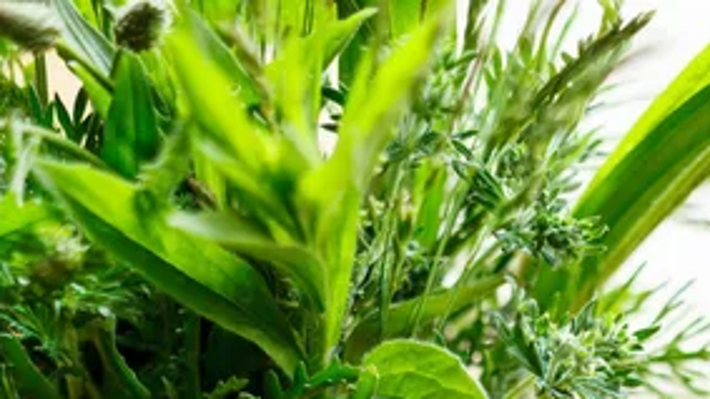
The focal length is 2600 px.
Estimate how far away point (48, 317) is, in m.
0.685
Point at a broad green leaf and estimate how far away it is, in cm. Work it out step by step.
Location: (360, 164)
Endpoints: (314, 357), (435, 3)
Size in the image = sqrt((435 - 314)^2 + (357 - 3)^2) = 374 px
Actual size ≈ 8.5 cm
Distance from the camera = focal length * actual size / size in the image = 2600 * 8.5 / 374 = 59.1 cm
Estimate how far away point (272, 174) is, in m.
0.604
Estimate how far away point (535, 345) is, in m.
0.683
